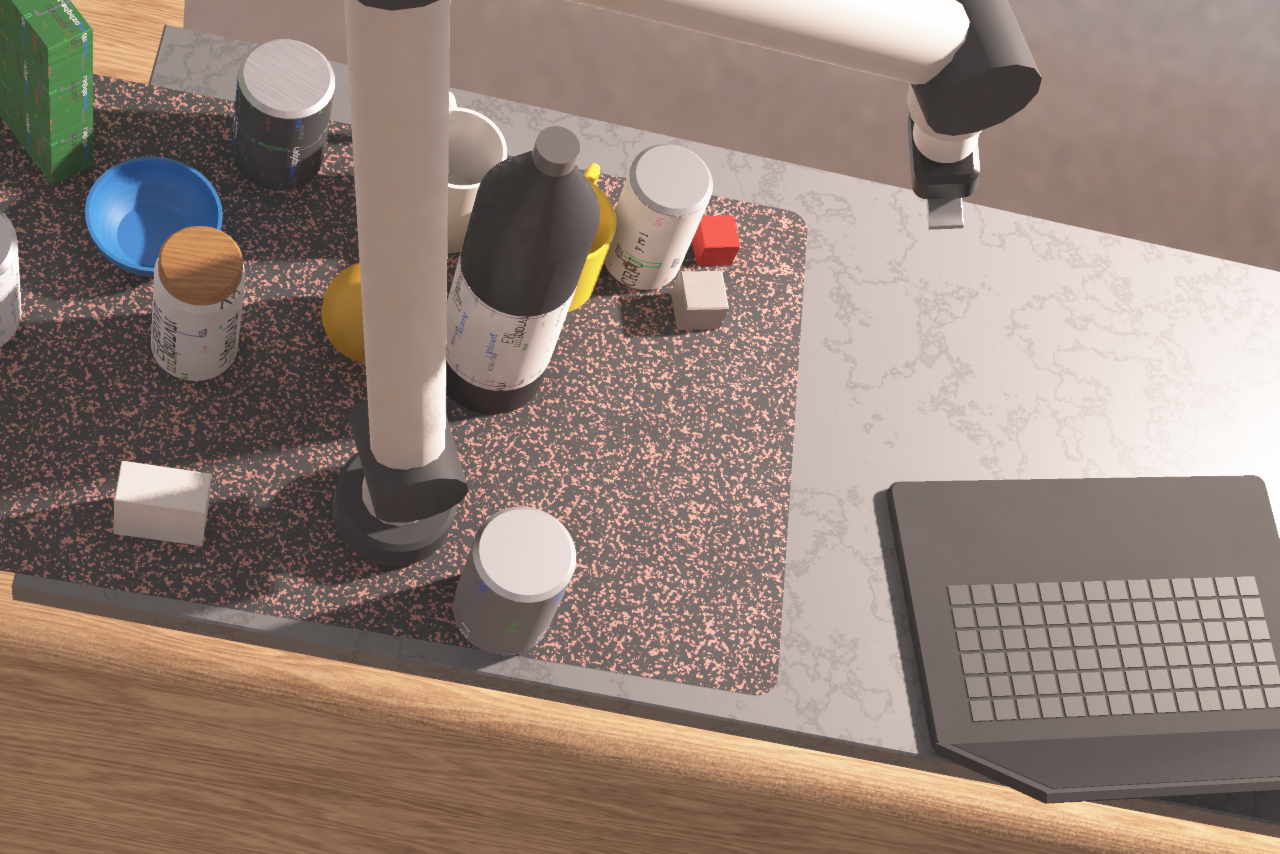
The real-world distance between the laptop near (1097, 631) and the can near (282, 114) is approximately 0.75 m.
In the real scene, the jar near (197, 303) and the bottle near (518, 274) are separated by 0.24 m, point to point.
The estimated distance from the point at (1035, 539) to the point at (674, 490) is 0.29 m.
